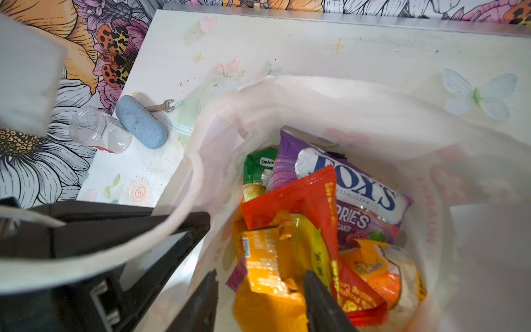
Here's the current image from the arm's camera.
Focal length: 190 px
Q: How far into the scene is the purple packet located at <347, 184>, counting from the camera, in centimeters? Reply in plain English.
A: Along the camera's viewing axis, the purple packet located at <347, 184> is 14.7 cm out.
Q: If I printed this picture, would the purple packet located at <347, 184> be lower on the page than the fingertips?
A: No.
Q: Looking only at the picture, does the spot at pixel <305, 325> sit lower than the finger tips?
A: Yes.
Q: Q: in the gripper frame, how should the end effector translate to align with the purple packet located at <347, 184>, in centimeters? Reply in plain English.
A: Lining up the fingers on the purple packet located at <347, 184> means moving them 7.1 cm right and 1.5 cm up.
